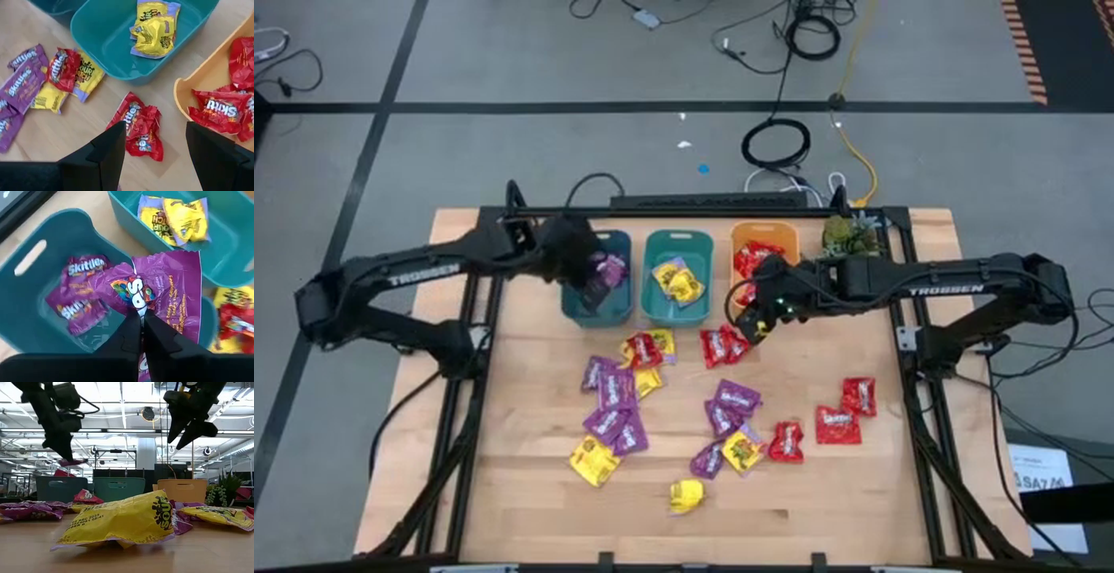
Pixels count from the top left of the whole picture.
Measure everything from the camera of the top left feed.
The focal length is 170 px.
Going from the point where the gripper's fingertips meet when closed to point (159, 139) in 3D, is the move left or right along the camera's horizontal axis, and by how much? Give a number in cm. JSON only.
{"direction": "right", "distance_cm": 3.2}

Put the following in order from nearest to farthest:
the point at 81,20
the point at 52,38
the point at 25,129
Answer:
the point at 81,20, the point at 25,129, the point at 52,38

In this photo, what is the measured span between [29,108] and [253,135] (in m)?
0.377

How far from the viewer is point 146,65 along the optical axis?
0.956ft

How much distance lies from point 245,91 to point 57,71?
0.970 feet

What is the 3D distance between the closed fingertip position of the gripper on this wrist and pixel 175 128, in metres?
0.164

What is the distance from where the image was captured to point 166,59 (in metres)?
0.242

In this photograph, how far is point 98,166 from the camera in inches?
2.22

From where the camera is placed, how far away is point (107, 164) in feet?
0.216

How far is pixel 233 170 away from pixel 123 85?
0.817 ft

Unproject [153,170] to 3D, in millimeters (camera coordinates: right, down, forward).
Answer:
(40, 112, 253)

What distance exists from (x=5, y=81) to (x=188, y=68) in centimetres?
36.6

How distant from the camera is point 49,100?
31.6cm

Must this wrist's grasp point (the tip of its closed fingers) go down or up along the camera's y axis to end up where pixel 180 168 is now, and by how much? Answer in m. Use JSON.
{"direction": "down", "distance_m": 0.086}

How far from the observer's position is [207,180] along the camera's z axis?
0.077 metres

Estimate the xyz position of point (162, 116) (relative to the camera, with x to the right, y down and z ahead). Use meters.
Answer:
(0.057, 0.032, 0.268)

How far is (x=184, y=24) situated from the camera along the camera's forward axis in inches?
11.38

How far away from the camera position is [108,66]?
0.301m

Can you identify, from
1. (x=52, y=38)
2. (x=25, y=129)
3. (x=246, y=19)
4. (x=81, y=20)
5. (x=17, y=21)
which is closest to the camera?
(x=246, y=19)

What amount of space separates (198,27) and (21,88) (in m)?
0.324

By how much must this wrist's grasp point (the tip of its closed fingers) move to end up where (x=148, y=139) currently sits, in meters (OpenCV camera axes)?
(0.013, 0.045, 0.138)

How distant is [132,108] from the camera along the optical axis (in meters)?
0.265

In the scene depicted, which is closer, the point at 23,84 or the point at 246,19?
the point at 246,19

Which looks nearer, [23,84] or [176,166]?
[176,166]

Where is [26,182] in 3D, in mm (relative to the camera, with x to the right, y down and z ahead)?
(-21, 18, 37)

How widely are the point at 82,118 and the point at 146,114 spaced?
0.395 feet

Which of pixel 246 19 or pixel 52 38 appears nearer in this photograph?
pixel 246 19
